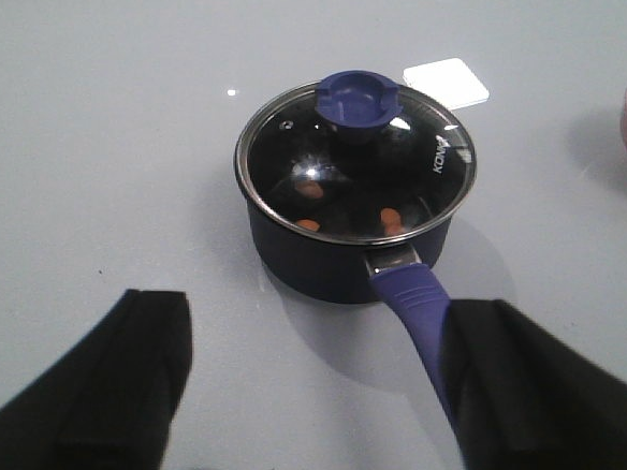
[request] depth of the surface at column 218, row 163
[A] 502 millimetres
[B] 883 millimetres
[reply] A
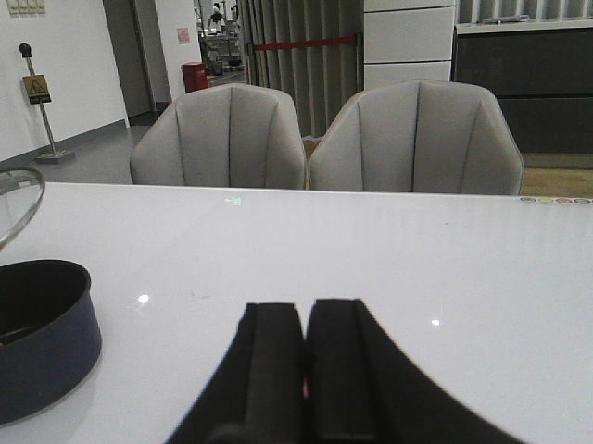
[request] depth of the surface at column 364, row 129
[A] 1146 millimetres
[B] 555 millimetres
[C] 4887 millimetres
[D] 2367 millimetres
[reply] A
